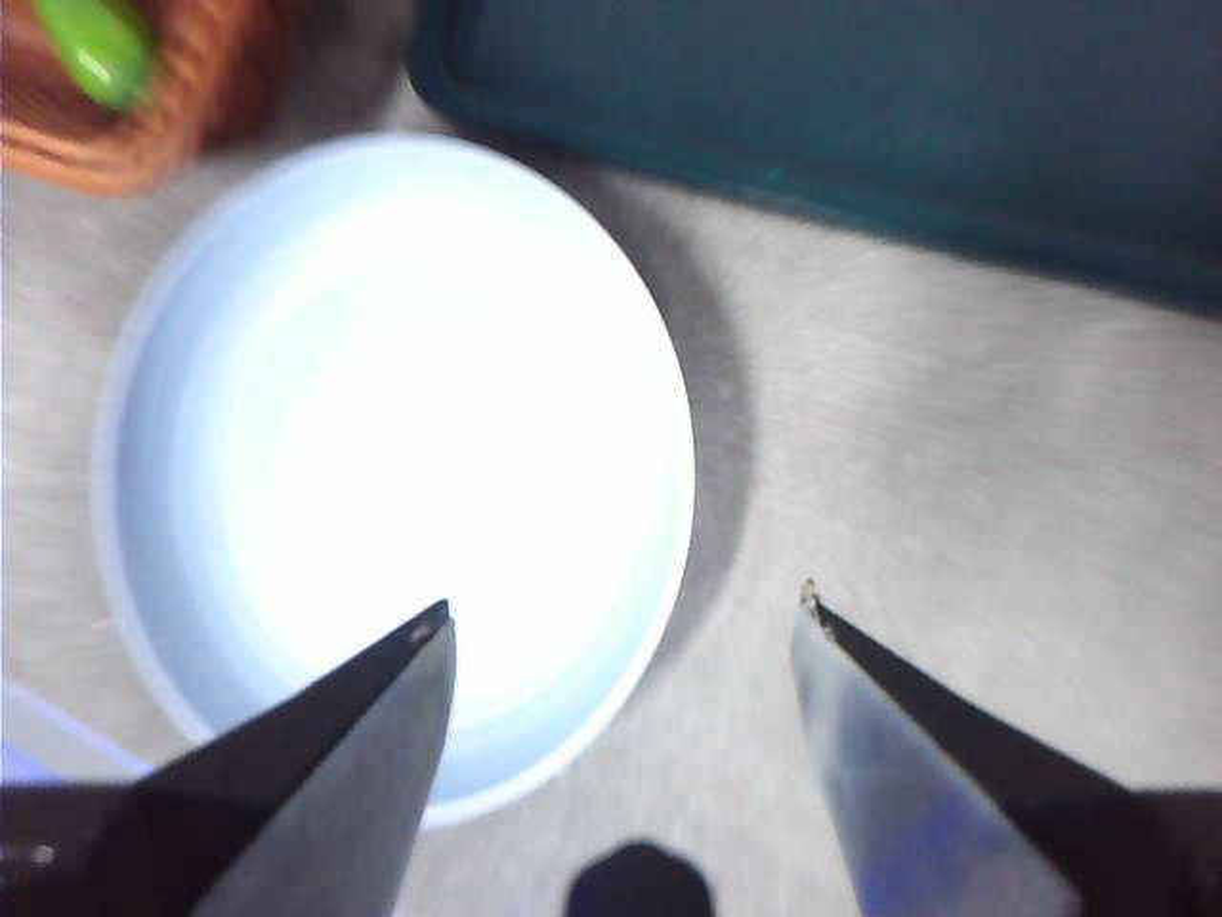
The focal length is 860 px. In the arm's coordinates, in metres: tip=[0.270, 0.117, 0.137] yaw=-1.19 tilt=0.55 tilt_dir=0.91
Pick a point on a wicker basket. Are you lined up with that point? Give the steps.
Wicker basket: pixel (222, 48)
Going straight down, the gripper lands at: (757, 603)
Gap right in the picture ≈ -0.145 m
Gap up in the picture ≈ 0.156 m
Picture right, in the arm's axes = (cos(yaw), sin(yaw)) = (cos(-1.19), sin(-1.19)) = (0.372, -0.928)
Picture up, in the arm's axes = (-sin(yaw), cos(yaw)) = (0.928, 0.372)
Move = gap right × picture right + gap up × picture up = -0.145 × (0.372, -0.928) + 0.156 × (0.928, 0.372) = (0.091, 0.193) m
Target = tip + move = (0.270, 0.117) + (0.091, 0.193) = (0.361, 0.310) m
Length of the move = √(0.091² + 0.193²) = 0.213 m
Lined up (within 0.02 m)? 0.213 ≥ 0.02, so no
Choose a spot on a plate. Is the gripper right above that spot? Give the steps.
Plate: pixel (396, 392)
Going straight down, the gripper lands at: (757, 603)
Gap right in the picture ≈ -0.118 m
Gap up in the picture ≈ 0.064 m
Picture right, in the arm's axes = (cos(yaw), sin(yaw)) = (cos(-1.19), sin(-1.19)) = (0.372, -0.928)
Picture up, in the arm's axes = (-sin(yaw), cos(yaw)) = (0.928, 0.372)
Move = gap right × picture right + gap up × picture up = -0.118 × (0.372, -0.928) + 0.064 × (0.928, 0.372) = (0.015, 0.133) m
Target = tip + move = (0.270, 0.117) + (0.015, 0.133) = (0.285, 0.250) m
Length of the move = √(0.015² + 0.133²) = 0.134 m
Lined up (within 0.02 m)? 0.134 ≥ 0.02, so no
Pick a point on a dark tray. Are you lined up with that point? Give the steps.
Dark tray: pixel (1028, 132)
Going straight down, the gripper lands at: (757, 603)
Gap right in the picture ≈ 0.072 m
Gap up in the picture ≈ 0.125 m
Picture right, in the arm's axes = (cos(yaw), sin(yaw)) = (cos(-1.19), sin(-1.19)) = (0.372, -0.928)
Picture up, in the arm's axes = (-sin(yaw), cos(yaw)) = (0.928, 0.372)
Move = gap right × picture right + gap up × picture up = 0.072 × (0.372, -0.928) + 0.125 × (0.928, 0.372) = (0.143, -0.020) m
Target = tip + move = (0.270, 0.117) + (0.143, -0.020) = (0.413, 0.097) m
Length of the move = √(0.143² + (-0.020)²) = 0.144 m
Lined up (within 0.02 m)? 0.144 ≥ 0.02, so no
